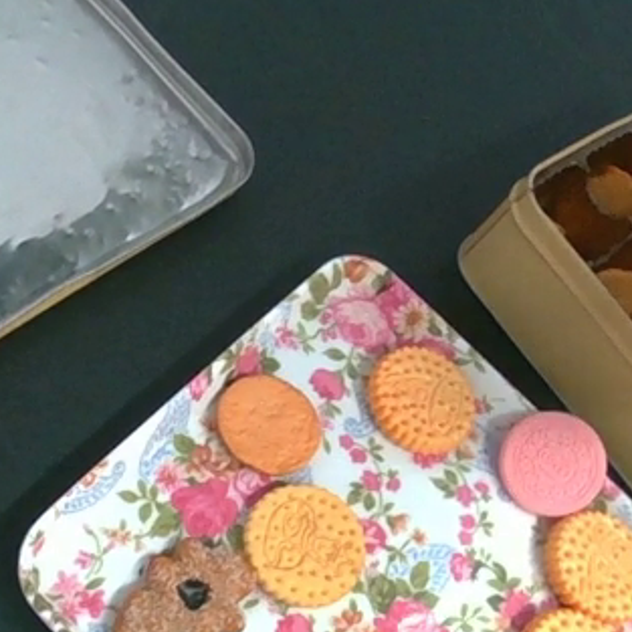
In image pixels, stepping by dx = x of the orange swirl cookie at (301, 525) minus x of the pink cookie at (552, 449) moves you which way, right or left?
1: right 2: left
2
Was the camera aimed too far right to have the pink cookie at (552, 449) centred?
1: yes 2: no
2
